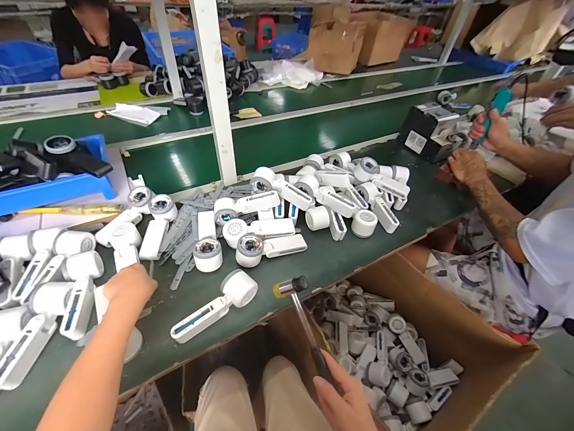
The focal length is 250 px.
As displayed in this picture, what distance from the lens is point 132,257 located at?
547 mm

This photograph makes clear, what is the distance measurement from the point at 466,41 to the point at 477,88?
44.3cm

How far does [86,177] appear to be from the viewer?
2.038 ft

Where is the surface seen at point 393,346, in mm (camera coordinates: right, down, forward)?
(375, 462, 889)

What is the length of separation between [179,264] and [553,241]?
2.776 ft

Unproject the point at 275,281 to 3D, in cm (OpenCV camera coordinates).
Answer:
(-2.7, 14.5, 55.5)

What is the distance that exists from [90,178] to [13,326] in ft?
1.122

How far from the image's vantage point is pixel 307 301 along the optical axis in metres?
1.016

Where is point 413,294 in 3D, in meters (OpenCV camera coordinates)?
(0.420, 0.261, 0.834)

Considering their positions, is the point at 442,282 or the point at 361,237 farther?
the point at 442,282

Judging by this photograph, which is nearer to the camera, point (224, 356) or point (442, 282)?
point (442, 282)

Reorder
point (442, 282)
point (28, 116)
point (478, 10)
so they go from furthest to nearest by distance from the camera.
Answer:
point (478, 10) > point (28, 116) > point (442, 282)

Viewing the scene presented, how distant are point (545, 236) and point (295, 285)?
2.024 ft

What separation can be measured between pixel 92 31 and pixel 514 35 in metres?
2.718

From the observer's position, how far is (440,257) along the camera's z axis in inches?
34.17

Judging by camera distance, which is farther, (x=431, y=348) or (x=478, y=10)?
(x=478, y=10)

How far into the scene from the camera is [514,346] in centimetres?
61.9

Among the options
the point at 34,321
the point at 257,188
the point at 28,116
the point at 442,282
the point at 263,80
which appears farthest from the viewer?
the point at 263,80

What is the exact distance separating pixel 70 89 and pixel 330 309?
1581mm

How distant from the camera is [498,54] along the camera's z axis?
6.331ft

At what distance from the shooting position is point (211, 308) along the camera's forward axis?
18.29 inches

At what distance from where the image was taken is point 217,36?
49.7cm

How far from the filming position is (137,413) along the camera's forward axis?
3.012 ft
